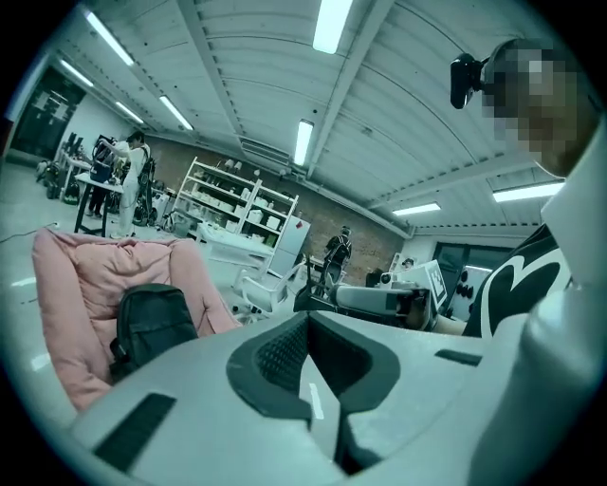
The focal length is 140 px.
Guess how far the surface at (205, 249) is from the lens. Answer in centimetres.

116 centimetres

How far does the surface at (241, 181) sit from the surface at (340, 257), in centimetres?

301 centimetres

Tell me the distance from the viewpoint to the surface at (298, 243). Answer in centimetres.

354 centimetres

300 centimetres — is the surface at (427, 258) closer than that to the camera? Write 1 for yes and 0 for no.

0

the depth at the surface at (419, 154), in centimetres?

162 centimetres

Given the surface at (241, 181) and the surface at (340, 257), return the one farther from the camera.

the surface at (241, 181)

what depth is the surface at (248, 193) at
Answer in centimetres.

340 centimetres

Roughly how far is the surface at (298, 243) from the surface at (205, 249) in the actual scene, in centimetres?

249 centimetres

